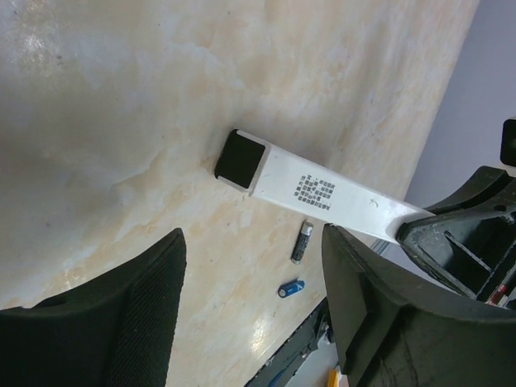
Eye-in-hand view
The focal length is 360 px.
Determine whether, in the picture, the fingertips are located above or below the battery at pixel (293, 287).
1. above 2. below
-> 1. above
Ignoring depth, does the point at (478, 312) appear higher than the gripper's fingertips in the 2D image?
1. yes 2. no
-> 2. no
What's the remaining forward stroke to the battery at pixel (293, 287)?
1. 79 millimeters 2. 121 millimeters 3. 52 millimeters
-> 1. 79 millimeters
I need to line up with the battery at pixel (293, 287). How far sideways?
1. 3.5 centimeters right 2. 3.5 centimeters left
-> 1. 3.5 centimeters right
